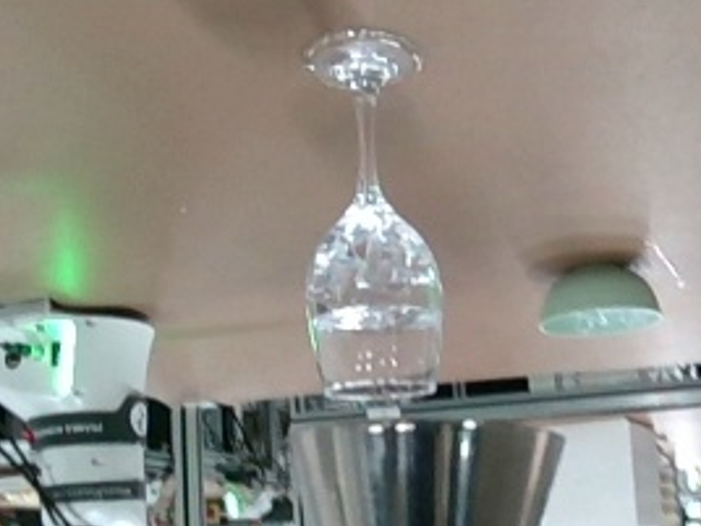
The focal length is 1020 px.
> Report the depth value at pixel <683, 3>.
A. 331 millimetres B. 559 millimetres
B
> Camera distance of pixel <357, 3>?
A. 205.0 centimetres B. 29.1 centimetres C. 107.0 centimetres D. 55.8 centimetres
D
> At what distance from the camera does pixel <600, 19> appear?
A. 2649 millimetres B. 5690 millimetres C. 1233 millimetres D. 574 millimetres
D
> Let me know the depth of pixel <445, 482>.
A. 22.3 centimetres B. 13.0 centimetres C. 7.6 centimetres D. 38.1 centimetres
B
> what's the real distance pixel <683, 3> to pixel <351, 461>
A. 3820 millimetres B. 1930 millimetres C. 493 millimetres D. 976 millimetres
C
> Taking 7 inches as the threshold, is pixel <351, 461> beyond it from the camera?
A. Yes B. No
B
